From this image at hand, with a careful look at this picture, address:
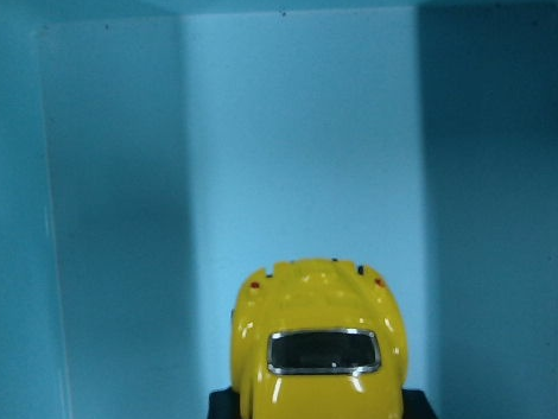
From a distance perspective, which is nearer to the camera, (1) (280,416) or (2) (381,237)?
(1) (280,416)

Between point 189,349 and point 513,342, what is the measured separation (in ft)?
0.47

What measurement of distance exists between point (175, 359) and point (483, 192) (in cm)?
15.1

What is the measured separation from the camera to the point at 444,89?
229 millimetres

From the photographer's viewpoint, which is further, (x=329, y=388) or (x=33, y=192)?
(x=33, y=192)

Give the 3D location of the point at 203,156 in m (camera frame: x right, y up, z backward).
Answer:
(-0.032, 0.022, -0.230)

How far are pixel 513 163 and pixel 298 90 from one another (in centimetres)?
9.6

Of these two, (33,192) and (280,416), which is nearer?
(280,416)

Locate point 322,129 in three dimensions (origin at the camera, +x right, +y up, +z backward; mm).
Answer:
(18, 33, -230)

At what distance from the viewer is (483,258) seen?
23.6 cm

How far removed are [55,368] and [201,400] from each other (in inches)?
2.52

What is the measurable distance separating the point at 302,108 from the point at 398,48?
4.7cm

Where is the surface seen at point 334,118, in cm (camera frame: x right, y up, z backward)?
(2.3, 3.8, -23.0)

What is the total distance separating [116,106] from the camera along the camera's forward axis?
8.97 inches

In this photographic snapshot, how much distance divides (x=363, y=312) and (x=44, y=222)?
6.03 inches

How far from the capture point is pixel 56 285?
0.23 metres

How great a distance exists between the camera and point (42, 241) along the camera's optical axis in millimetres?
226

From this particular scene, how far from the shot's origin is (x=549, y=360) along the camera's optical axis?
0.24 metres

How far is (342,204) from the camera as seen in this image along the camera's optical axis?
0.23 metres

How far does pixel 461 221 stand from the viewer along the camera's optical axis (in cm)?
23.5

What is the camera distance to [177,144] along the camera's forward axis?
23.0cm
